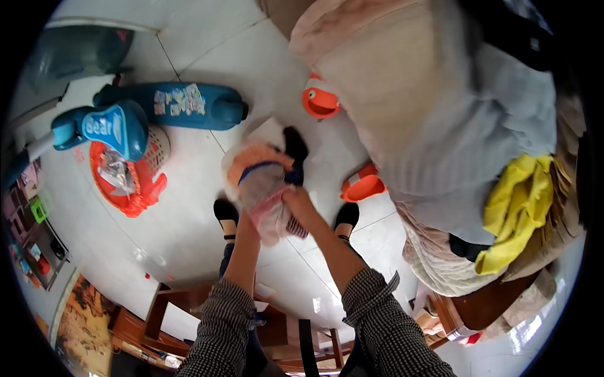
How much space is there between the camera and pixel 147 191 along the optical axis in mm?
378

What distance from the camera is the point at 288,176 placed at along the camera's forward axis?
0.38 m

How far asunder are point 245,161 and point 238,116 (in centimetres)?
12.6

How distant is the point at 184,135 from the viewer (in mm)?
512

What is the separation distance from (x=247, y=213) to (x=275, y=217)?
0.06m

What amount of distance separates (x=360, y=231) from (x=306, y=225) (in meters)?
0.47

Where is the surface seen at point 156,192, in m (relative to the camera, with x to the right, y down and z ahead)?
(-0.369, 0.030, 0.417)

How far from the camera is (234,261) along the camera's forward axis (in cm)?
34.3

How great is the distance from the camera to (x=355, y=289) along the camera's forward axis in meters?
0.27

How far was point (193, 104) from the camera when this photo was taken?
1.385 ft

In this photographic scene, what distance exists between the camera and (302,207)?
357 millimetres

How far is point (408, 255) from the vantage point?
0.55m

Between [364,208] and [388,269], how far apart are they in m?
0.58

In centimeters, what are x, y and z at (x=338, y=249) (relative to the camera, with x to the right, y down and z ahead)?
(7.4, 11.8, 31.4)

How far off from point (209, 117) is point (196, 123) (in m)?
0.05

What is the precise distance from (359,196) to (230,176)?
1.356 feet

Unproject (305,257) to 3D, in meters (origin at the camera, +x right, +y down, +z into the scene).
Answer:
(0.041, 0.326, 0.787)

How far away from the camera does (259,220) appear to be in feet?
1.20
